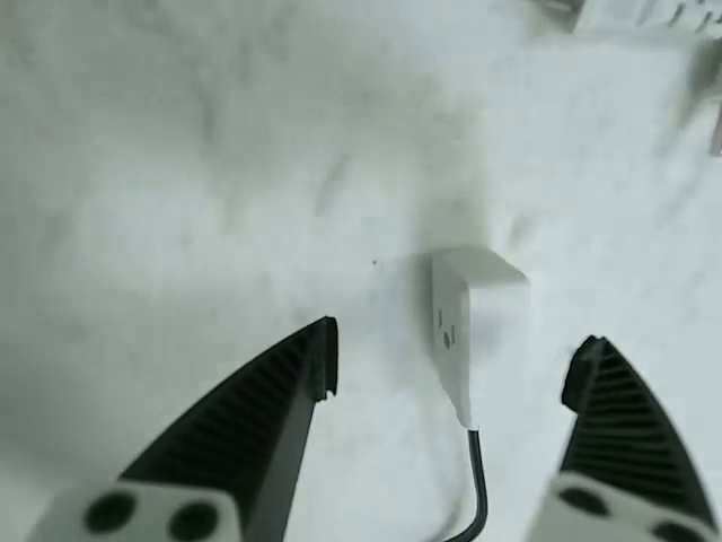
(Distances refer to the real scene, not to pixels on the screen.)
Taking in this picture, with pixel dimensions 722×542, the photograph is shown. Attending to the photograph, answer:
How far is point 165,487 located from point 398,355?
0.397ft

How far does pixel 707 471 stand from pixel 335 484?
0.151m

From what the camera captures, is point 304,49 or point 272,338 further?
point 272,338

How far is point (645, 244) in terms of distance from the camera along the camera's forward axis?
0.165 m

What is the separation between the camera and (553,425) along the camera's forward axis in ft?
0.650

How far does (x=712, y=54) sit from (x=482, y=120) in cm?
6.5

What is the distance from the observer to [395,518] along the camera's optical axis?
222mm

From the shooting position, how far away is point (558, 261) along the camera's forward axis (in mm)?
169

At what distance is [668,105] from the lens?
0.484ft

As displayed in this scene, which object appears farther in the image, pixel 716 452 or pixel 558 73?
pixel 716 452

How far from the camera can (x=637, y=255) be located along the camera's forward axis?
0.548ft

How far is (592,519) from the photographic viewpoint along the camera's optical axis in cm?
7.1

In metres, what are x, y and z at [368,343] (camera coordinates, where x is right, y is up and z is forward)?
(0.005, -0.029, 0.188)

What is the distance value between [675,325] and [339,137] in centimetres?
13.2

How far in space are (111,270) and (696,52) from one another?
19.5cm

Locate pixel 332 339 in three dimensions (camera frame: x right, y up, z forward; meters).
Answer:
(-0.006, -0.019, 0.129)

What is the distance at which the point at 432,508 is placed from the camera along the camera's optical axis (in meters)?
0.220

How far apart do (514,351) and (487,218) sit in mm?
43

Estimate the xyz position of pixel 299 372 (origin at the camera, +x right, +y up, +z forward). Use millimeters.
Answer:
(-12, -23, 112)

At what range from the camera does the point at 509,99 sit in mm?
148
